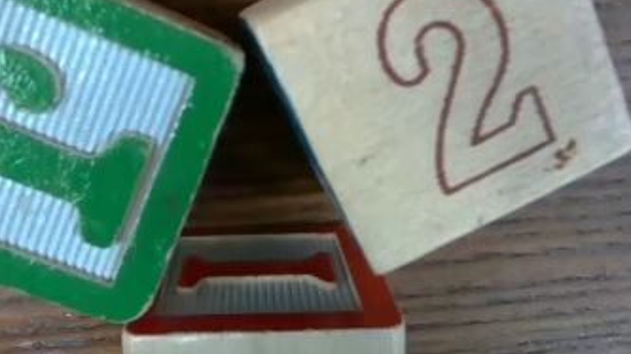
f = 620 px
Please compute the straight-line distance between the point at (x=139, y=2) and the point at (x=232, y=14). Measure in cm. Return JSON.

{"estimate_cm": 2.9}

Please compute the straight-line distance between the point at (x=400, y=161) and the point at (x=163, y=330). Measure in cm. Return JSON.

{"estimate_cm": 3.1}

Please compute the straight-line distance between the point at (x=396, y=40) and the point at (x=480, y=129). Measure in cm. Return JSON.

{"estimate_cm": 1.2}

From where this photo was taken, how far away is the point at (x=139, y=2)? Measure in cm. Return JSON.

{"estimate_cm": 5.6}

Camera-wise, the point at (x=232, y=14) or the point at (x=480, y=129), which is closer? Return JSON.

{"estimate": "point at (x=480, y=129)"}

